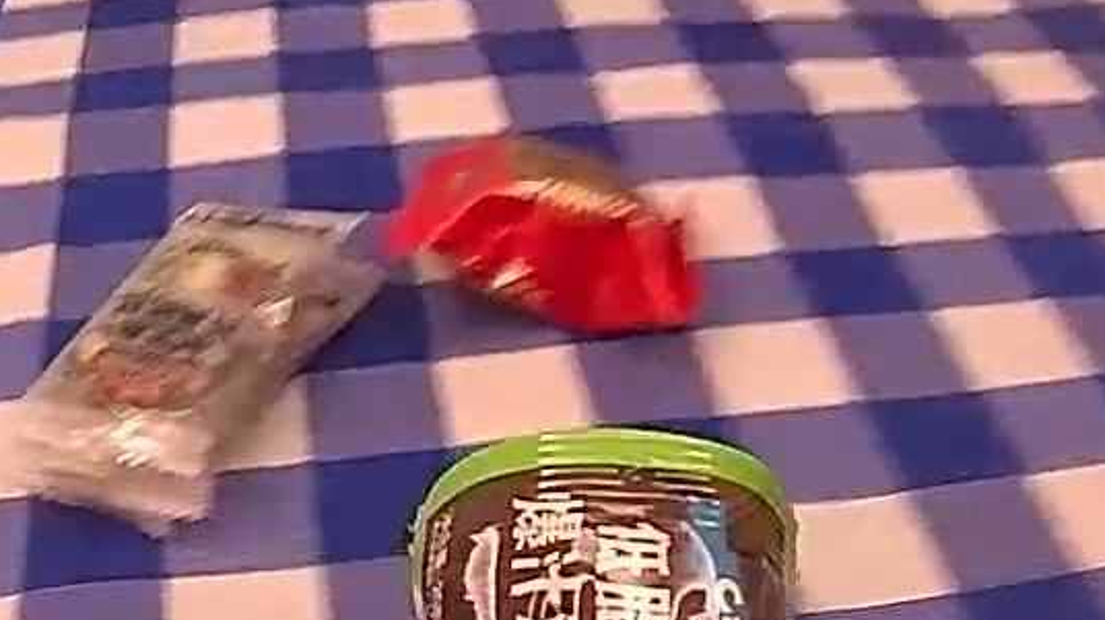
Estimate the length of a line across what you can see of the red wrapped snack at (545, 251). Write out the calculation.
Real size ≈ 3.5 cm
Endpoints: (520, 311), (587, 156)
Apparent size = √((587 - 520)² + (311 - 156)²) = 169 px
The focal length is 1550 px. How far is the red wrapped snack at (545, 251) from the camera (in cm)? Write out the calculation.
Depth = focal length × real size / apparent size = 1550 × 3.5 / 169 = 32.1 cm
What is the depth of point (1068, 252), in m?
0.360
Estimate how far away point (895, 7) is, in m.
0.448
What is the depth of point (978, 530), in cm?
28.9
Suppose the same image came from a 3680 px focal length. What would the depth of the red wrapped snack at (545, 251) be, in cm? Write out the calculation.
Depth = focal length × real size / apparent size = 3680 × 3.5 / 169 = 76.2 cm
